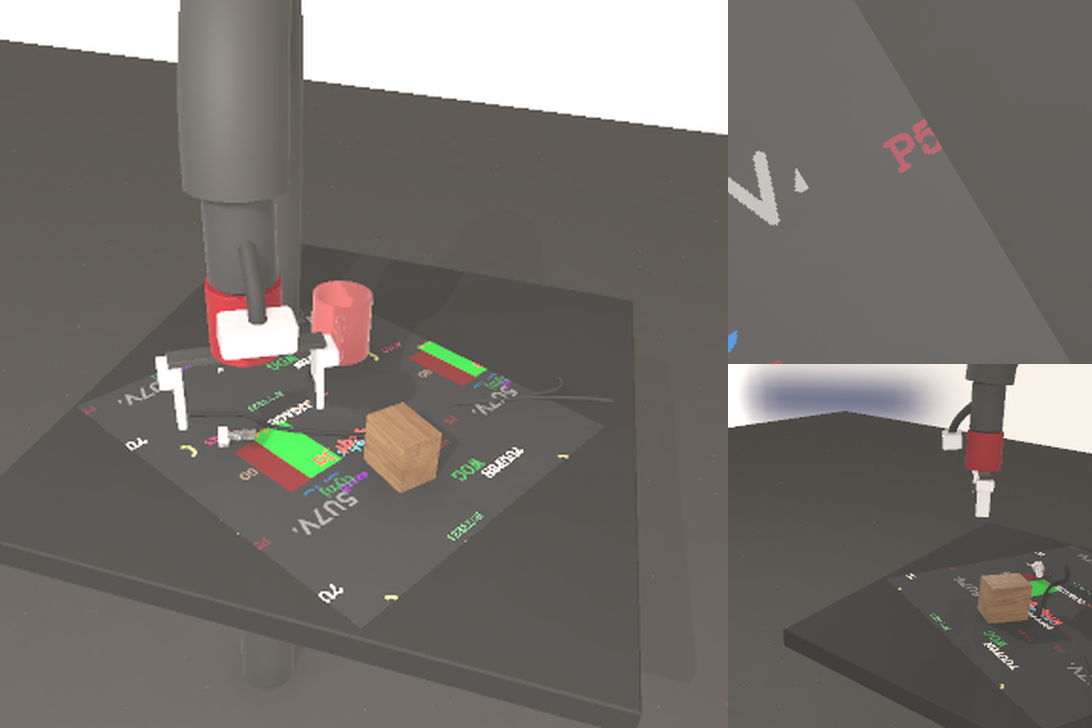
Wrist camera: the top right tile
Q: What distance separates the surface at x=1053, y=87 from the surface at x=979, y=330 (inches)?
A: 2.9 in
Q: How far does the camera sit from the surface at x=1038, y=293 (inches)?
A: 8.8 in
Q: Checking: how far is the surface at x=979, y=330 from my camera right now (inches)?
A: 8.8 in
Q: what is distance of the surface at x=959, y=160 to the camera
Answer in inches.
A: 8.6 in
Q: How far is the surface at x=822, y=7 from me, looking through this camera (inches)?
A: 8.4 in
